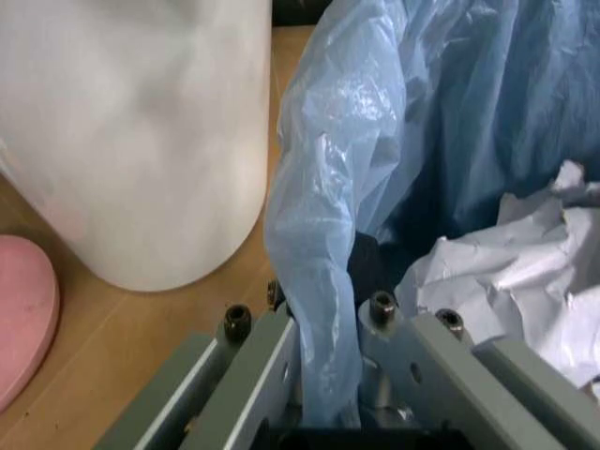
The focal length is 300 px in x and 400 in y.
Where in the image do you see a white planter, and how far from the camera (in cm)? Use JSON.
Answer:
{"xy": [141, 141], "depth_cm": 27.0}

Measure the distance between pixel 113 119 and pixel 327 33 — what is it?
0.214 meters

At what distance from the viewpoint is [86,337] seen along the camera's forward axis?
41.8 centimetres

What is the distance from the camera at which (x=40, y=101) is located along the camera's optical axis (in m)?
0.226

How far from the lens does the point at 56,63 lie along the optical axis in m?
0.208

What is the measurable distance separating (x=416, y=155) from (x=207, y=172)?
22.8 centimetres

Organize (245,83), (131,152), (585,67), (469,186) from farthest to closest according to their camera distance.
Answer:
(245,83) > (131,152) > (469,186) > (585,67)

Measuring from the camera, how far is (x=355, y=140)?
0.333 ft

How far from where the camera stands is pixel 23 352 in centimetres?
39.7

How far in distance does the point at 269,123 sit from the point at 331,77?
53.5cm

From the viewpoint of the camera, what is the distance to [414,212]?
217 mm

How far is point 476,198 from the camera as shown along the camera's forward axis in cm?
19.3

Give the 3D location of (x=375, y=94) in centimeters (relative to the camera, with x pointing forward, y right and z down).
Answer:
(10.6, 2.7, -3.4)

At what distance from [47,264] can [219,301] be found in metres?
0.248

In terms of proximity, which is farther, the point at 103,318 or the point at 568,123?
the point at 103,318

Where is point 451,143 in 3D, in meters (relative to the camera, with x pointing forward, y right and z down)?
(0.189, 0.096, -0.038)

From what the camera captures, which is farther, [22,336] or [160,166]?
[22,336]

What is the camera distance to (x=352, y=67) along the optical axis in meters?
0.103
